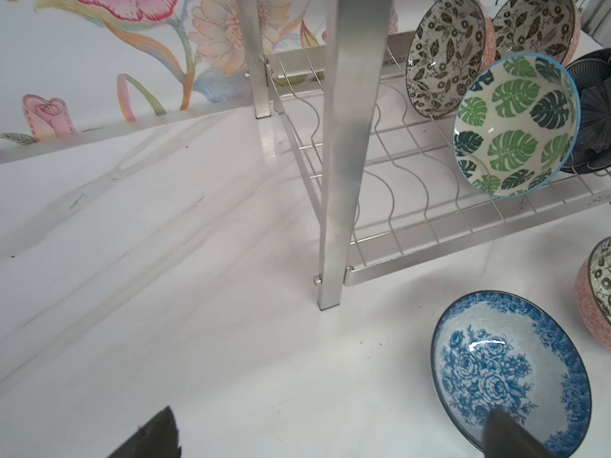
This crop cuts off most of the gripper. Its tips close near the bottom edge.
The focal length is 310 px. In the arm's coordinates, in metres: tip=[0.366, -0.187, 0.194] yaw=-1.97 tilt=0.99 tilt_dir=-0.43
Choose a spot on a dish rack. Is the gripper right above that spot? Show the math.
Dish rack: pixel (399, 207)
Spot straight below the gripper: (317, 440)
Error right in the picture: about 0.092 m
Error up in the picture: about 0.221 m
Picture right, in the arm's axes = (cos(yaw), sin(yaw)) = (cos(-1.97), sin(-1.97)) = (-0.389, -0.921)
Picture up, in the arm's axes = (-sin(yaw), cos(yaw)) = (0.921, -0.389)
Move = error right * picture right + error up * picture up = 0.092 * (-0.389, -0.921) + 0.221 * (0.921, -0.389) = (0.168, -0.171) m
Target = tip + move = (0.366, -0.187) + (0.168, -0.171) = (0.534, -0.358) m
Length of the move = sqrt(0.168^2 + (-0.171)^2) = 0.240 m
Lined up (within 0.02 m)? 0.240 >= 0.02, so no
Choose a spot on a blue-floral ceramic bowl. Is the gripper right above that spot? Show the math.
Blue-floral ceramic bowl: pixel (507, 361)
Spot straight below the gripper: (317, 440)
Error right in the picture: about 0.169 m
Error up in the picture: about 0.056 m
Picture right, in the arm's axes = (cos(yaw), sin(yaw)) = (cos(-1.97), sin(-1.97)) = (-0.389, -0.921)
Picture up, in the arm's axes = (-sin(yaw), cos(yaw)) = (0.921, -0.389)
Move = error right * picture right + error up * picture up = 0.169 * (-0.389, -0.921) + 0.056 * (0.921, -0.389) = (-0.014, -0.177) m
Target = tip + move = (0.366, -0.187) + (-0.014, -0.177) = (0.352, -0.364) m
Length of the move = sqrt((-0.014)^2 + (-0.177)^2) = 0.178 m
Lined up (within 0.02 m)? 0.178 >= 0.02, so no
